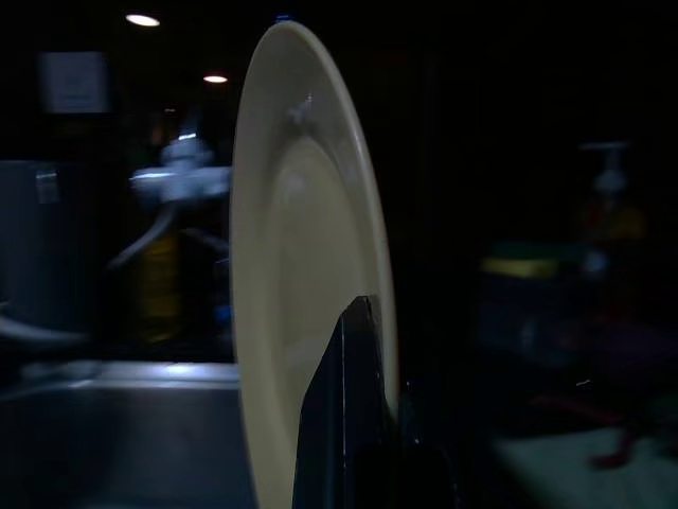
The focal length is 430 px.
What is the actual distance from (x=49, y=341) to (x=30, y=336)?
0.068 feet

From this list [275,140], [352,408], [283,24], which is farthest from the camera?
[275,140]

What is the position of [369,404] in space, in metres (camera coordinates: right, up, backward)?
(0.005, -0.026, -0.071)

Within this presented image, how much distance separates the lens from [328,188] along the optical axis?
0.15 m

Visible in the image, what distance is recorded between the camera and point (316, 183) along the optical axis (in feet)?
0.51

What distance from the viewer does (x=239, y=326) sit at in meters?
0.22

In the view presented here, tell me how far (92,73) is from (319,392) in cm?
69.8

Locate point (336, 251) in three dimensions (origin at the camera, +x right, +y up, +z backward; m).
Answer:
(0.000, -0.001, -0.142)

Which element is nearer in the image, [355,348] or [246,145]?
[355,348]

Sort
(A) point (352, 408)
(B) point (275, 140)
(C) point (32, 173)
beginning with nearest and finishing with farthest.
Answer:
(A) point (352, 408)
(B) point (275, 140)
(C) point (32, 173)

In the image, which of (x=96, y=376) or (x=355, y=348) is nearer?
(x=355, y=348)

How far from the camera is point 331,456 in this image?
65 millimetres

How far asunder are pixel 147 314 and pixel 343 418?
1.878 feet

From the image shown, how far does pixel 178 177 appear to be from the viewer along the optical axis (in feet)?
1.38

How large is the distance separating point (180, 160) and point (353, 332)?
0.38 metres

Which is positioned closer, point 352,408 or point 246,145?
point 352,408

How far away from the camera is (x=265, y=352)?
21.4 cm

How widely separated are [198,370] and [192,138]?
26.7 cm

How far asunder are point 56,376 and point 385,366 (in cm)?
56.5

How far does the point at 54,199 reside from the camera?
1.678ft

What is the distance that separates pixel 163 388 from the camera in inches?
19.47

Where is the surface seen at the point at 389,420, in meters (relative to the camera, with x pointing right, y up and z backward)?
(0.009, -0.029, -0.070)

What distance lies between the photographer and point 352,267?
132mm
